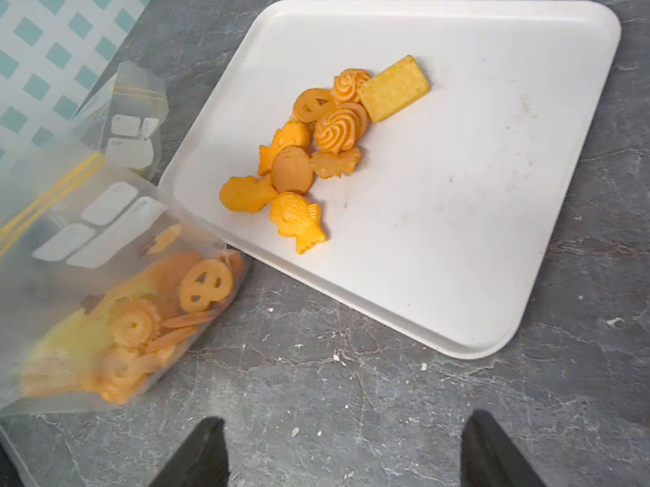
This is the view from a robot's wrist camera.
Question: Judging by the image, how wide do you think the tray is, in inches?
Answer: 10.8

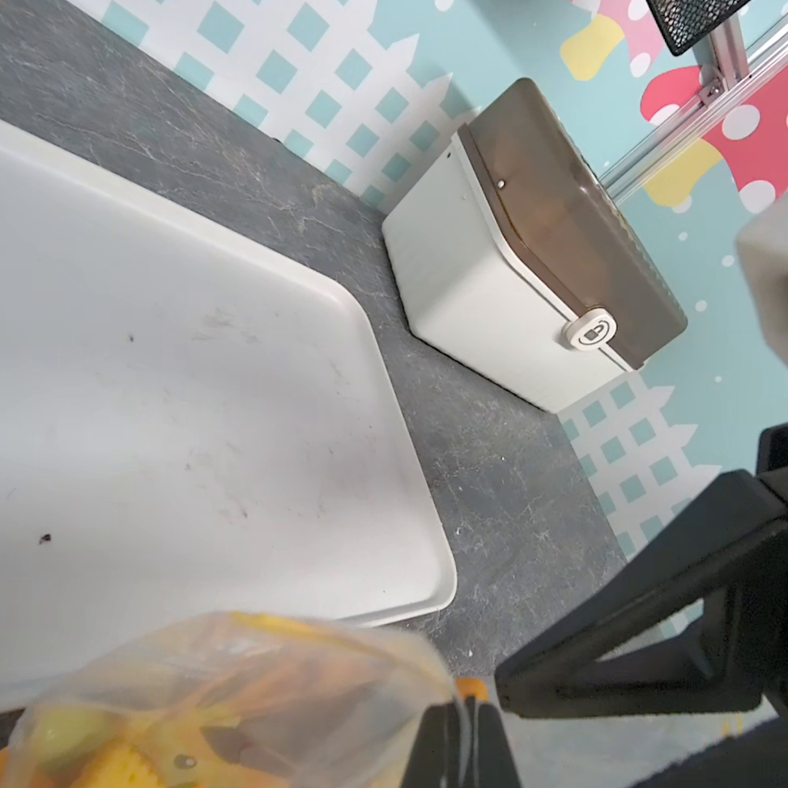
Question: Judging by the image, how wide do you think the brown lid is, in inches?
Answer: 3.6

